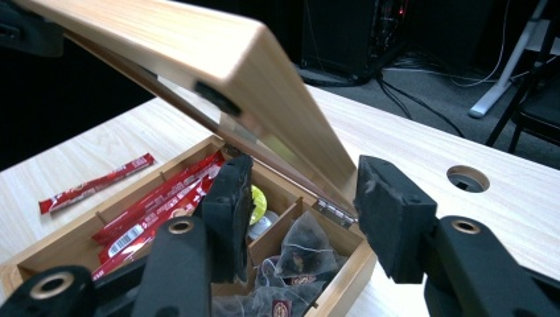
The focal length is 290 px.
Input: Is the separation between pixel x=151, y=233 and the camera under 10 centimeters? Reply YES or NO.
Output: NO
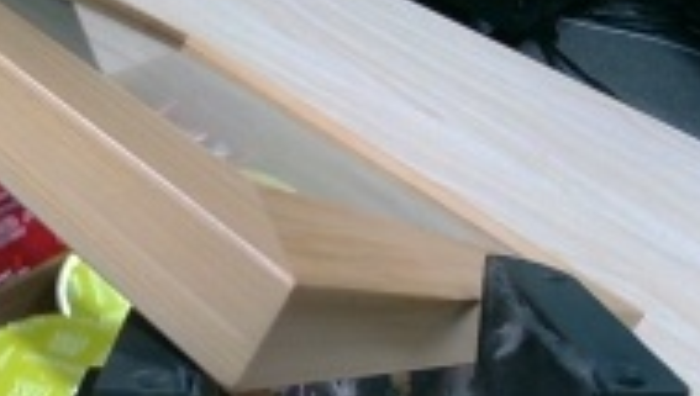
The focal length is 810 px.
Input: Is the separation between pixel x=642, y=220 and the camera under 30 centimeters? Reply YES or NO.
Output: NO
